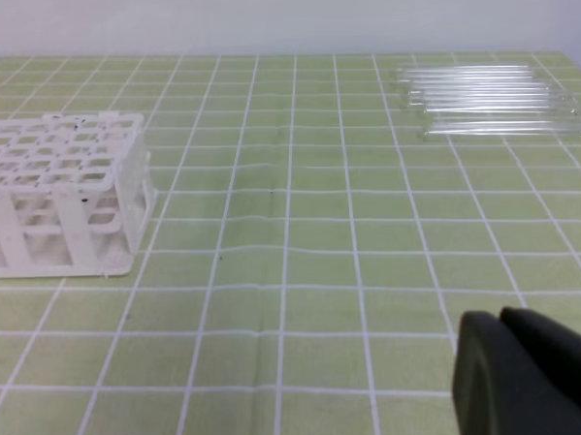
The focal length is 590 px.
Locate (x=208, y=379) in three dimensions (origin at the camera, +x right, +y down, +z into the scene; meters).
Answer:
(-0.044, 0.086, 0.312)

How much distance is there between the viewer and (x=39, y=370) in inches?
12.46

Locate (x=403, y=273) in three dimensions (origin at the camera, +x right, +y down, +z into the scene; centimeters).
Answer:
(7.5, 3.7, 39.0)

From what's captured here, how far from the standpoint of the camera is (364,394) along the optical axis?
0.999ft

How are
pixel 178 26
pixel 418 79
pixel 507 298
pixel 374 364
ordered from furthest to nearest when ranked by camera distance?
pixel 178 26 → pixel 418 79 → pixel 507 298 → pixel 374 364

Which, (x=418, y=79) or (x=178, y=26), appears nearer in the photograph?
(x=418, y=79)

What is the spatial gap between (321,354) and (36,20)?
2.038ft

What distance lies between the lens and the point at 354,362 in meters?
0.32

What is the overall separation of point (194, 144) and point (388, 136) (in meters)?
0.18

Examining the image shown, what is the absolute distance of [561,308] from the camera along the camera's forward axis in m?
0.36

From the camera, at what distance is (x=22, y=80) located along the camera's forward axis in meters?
0.68

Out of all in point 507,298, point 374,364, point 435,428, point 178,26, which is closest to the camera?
point 435,428

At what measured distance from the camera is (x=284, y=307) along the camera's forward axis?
36.1 centimetres

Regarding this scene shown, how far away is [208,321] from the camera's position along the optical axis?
35.0 cm

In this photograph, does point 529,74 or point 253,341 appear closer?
point 253,341

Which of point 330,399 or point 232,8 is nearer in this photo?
point 330,399

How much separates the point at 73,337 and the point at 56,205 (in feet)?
0.26

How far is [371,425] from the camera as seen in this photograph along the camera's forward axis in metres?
0.29

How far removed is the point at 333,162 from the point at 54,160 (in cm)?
24.0

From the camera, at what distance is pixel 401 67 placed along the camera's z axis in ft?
2.36

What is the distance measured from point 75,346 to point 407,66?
53.5 cm

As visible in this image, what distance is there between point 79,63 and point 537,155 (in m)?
0.54

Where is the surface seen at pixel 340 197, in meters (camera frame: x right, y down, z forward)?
(0.040, -0.016, 0.472)
